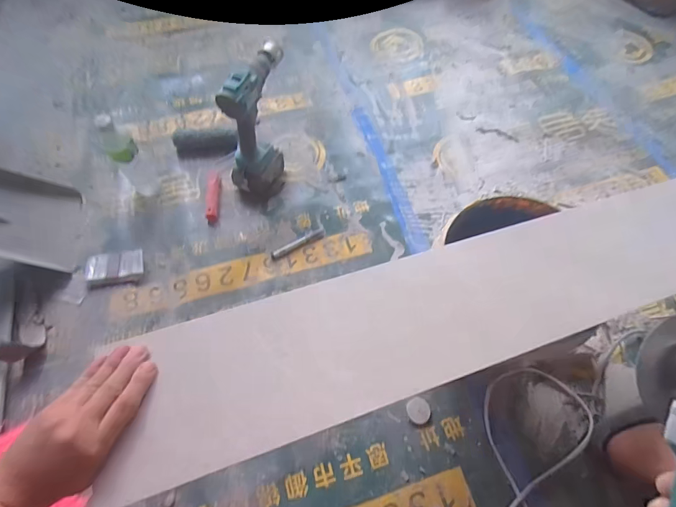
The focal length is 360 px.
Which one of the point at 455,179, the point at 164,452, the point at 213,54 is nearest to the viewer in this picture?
the point at 164,452

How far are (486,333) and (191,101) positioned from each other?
980mm

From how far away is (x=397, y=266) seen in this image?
0.506 m

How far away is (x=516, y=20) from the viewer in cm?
118.6

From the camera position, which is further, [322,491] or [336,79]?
[336,79]

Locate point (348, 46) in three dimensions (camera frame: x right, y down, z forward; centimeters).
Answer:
(3.2, -65.0, 111.8)

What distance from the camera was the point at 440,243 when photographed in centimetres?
51.7

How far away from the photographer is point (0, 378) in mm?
634

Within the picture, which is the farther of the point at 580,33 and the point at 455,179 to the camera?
the point at 580,33

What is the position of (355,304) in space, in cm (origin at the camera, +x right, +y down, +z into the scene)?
(2.3, 6.8, 47.3)

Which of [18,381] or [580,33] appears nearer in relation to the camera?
[18,381]

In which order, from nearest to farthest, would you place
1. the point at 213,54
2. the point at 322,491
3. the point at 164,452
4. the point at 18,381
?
1. the point at 164,452
2. the point at 322,491
3. the point at 18,381
4. the point at 213,54

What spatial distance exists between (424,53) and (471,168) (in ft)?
1.510

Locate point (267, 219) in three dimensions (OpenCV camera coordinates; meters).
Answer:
(-0.161, -0.077, 0.816)

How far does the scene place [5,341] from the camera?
658 millimetres

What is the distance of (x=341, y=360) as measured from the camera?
42.1 centimetres

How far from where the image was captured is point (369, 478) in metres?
0.581

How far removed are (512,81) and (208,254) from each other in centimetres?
97.6

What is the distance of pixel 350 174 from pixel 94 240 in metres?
0.611

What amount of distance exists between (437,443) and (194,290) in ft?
1.783

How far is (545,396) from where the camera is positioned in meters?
0.642

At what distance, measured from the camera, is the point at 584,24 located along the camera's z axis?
1.162 m

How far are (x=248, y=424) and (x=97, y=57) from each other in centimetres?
121.7
